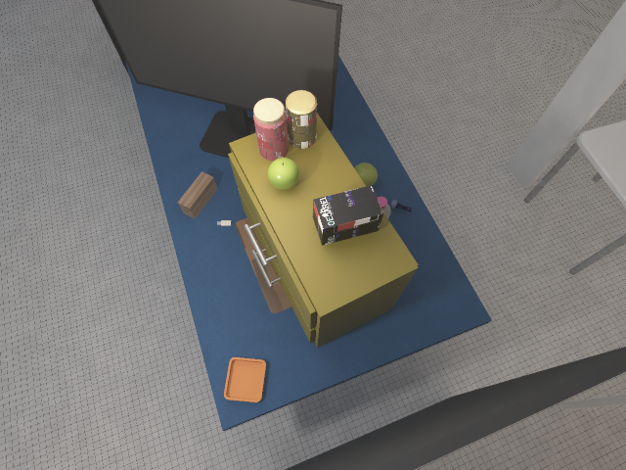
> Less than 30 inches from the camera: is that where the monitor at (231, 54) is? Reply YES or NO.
NO
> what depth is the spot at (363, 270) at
about 32.7 inches
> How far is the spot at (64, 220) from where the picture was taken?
about 74.9 inches
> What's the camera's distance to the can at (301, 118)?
about 34.1 inches
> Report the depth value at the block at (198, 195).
about 46.5 inches
